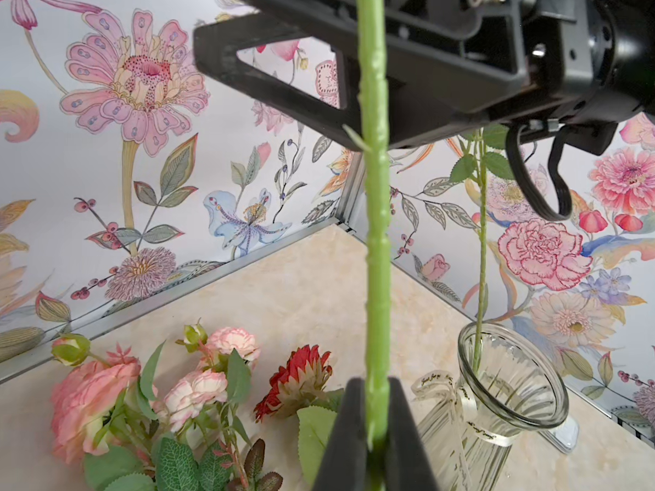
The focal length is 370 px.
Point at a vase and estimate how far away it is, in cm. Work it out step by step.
Location: (474, 438)
Endpoints: (424, 375), (510, 447)
Size in the image = √((510 − 424)² + (447 − 375)²) = 112 px
Actual size ≈ 9.8 cm
Distance = focal length × actual size ÷ size in the image = 370 × 9.8 ÷ 112 = 32.4 cm
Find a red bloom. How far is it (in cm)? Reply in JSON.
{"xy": [298, 383], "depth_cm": 40.3}
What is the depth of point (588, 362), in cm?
69.3
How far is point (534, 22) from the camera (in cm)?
10.6
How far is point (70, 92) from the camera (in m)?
0.342
